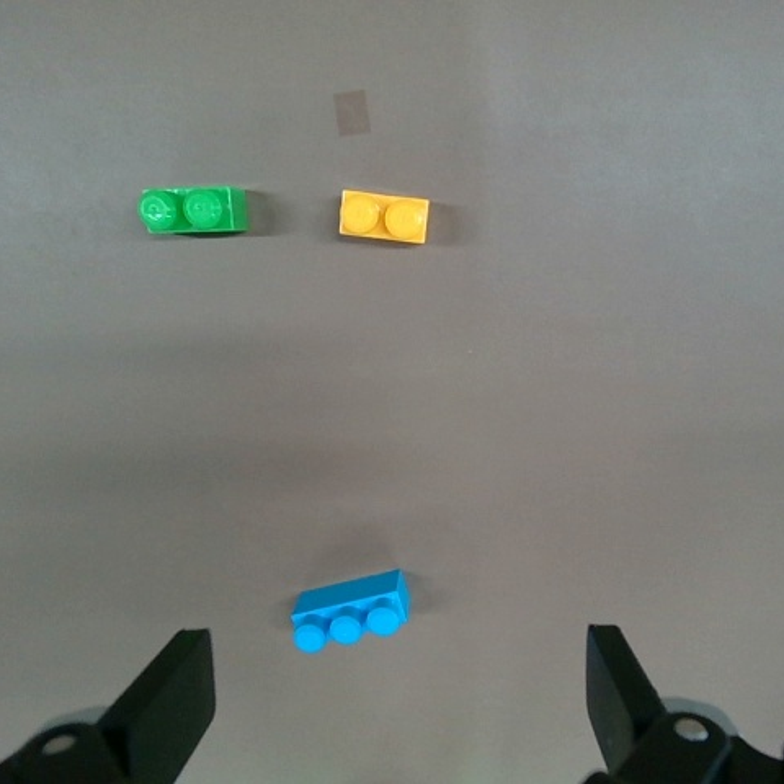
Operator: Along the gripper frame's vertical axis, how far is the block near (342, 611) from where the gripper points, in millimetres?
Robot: It's 152mm down in the gripper's frame.
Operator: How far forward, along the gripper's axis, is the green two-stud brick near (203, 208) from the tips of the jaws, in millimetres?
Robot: 287mm from the fingertips.
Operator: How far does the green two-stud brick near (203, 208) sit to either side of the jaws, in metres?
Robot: 0.156m left, approximately.
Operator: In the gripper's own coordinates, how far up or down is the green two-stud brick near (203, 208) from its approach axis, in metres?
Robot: The gripper should go 0.170m up.
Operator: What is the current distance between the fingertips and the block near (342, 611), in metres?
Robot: I estimate 0.402m.
